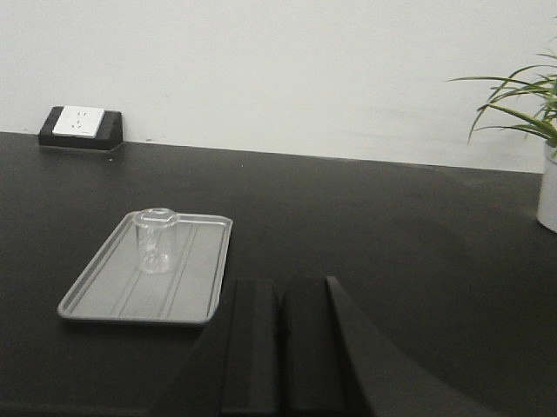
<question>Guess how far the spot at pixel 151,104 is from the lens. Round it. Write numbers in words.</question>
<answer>Ninety-seven centimetres.</answer>
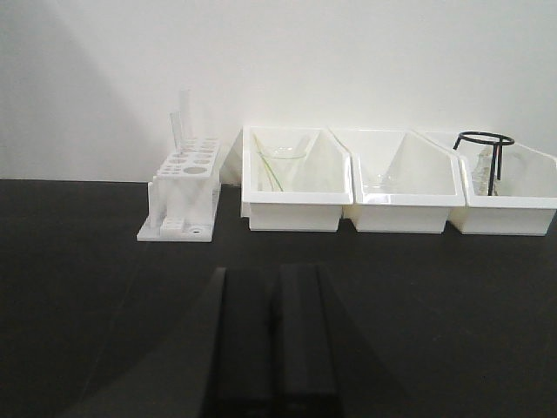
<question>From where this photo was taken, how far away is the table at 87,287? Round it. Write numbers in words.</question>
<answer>Forty-six centimetres.</answer>
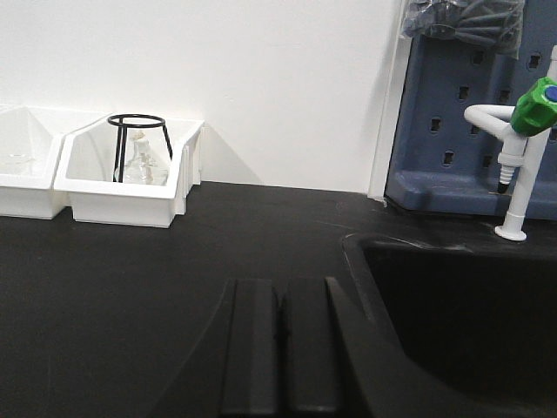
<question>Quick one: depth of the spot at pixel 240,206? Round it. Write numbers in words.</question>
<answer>Sixty-nine centimetres.</answer>
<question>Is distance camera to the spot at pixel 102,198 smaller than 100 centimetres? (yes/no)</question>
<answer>Yes.</answer>
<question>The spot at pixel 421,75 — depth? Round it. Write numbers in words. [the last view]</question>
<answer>Seventy centimetres.</answer>
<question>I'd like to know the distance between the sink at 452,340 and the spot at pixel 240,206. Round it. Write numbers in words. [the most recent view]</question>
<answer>Thirty-eight centimetres.</answer>
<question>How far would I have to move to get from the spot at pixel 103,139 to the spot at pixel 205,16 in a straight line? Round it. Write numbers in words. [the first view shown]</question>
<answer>Thirty-three centimetres.</answer>
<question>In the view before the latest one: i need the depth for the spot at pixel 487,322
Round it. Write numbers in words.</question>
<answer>Forty-four centimetres.</answer>
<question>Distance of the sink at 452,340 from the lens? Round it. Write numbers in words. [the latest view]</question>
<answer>Sixty-five centimetres.</answer>
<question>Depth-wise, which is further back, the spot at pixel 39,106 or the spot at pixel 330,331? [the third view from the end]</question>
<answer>The spot at pixel 39,106.</answer>
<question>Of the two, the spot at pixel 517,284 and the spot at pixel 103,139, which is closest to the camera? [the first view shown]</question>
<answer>The spot at pixel 517,284.</answer>
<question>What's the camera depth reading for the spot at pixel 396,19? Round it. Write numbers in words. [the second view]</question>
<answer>Seventy-two centimetres.</answer>
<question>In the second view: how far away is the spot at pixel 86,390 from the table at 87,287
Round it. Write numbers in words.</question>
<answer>Fifteen centimetres.</answer>
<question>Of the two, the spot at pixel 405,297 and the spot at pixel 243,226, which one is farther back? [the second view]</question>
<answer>The spot at pixel 243,226.</answer>
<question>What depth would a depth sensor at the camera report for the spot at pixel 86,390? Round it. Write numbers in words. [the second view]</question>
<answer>Thirty-three centimetres.</answer>
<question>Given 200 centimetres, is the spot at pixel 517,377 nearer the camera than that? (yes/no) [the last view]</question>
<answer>Yes.</answer>
